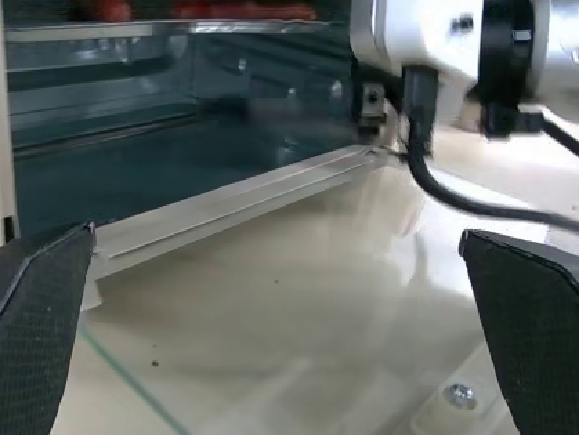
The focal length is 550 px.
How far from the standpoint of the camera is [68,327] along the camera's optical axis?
8.4 cm

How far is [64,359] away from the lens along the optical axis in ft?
0.265

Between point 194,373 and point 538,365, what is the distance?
18.2 centimetres

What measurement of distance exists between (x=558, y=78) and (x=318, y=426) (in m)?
0.168

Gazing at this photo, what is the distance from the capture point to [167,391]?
227 mm

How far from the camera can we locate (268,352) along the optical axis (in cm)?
25.7

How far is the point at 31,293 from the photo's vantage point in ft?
0.229

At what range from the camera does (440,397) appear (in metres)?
0.249

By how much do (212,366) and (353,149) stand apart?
0.478 feet

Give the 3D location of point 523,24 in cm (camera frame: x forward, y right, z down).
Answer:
(21.6, 8.9, -7.5)

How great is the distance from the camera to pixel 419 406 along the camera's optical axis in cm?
24.2

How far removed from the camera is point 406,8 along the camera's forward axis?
0.187 metres

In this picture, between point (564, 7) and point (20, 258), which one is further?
point (564, 7)

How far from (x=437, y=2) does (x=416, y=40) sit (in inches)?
0.58

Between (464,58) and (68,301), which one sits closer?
(68,301)

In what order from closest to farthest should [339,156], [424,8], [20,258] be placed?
[20,258], [424,8], [339,156]

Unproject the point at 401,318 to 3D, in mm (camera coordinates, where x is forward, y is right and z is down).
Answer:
(295, 58, 53)
